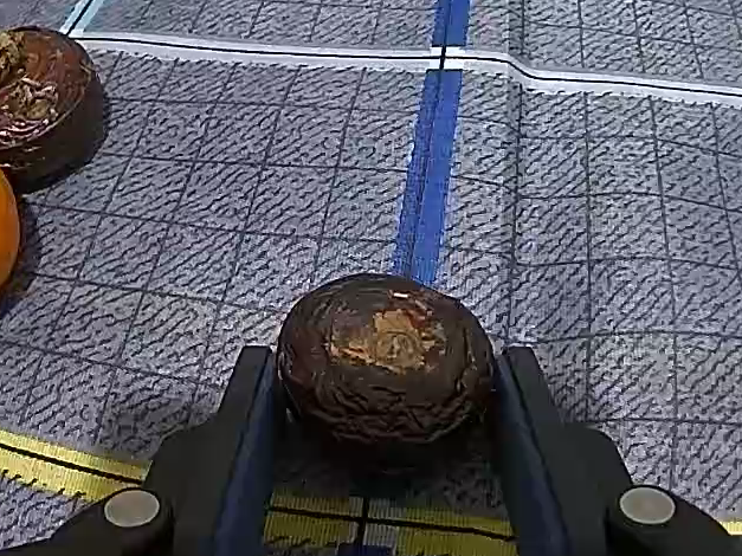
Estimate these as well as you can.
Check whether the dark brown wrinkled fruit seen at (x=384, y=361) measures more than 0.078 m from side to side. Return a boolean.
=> False
